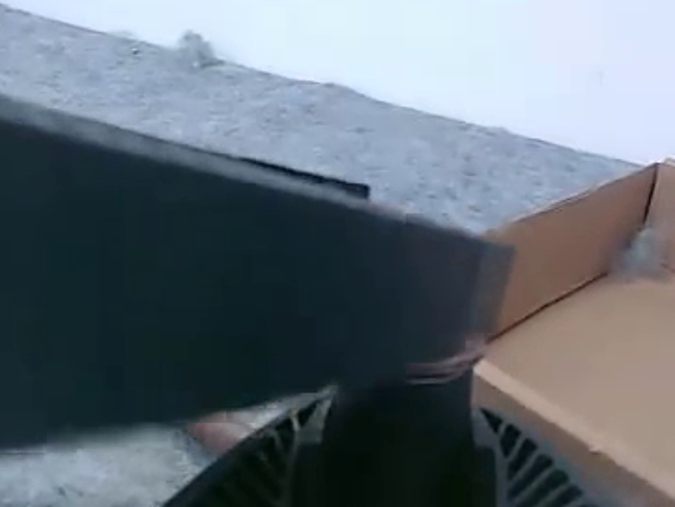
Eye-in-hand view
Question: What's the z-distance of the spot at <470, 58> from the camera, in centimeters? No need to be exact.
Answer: 46

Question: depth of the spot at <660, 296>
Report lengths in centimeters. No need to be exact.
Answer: 28

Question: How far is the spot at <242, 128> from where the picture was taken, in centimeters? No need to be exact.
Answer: 45

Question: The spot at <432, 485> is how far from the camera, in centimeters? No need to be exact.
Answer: 11

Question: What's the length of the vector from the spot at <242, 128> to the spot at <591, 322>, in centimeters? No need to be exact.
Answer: 24

